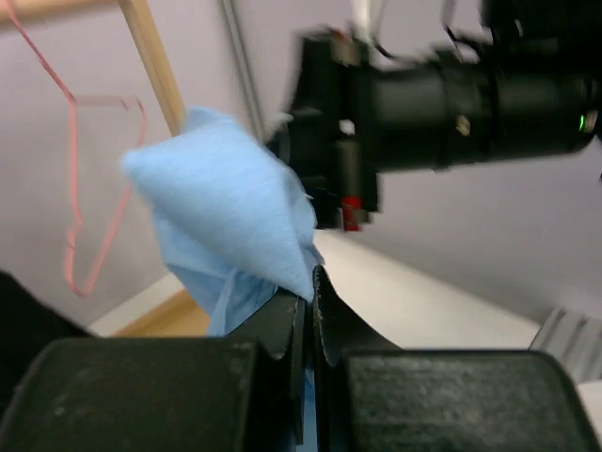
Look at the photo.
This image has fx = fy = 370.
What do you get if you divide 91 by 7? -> Dividing 91 by 7 gives 13.
Tell me how far into the scene the spot at (23, 115) sits, measured from the camera. (Unit: mm) -> about 628 mm
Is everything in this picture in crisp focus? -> No, much of the picture looks soft and blurry.
What distance is the shirt seen at (226, 198) from the camera at? (Unit: mm) -> about 114 mm
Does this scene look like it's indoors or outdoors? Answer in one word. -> Indoors
What's the depth to the spot at (520, 75)? (Unit: mm) -> about 167 mm
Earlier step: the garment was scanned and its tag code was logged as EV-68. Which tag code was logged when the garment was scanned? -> The logged tag code was EV-68.
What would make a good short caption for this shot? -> Robot gripper holding light blue fabric
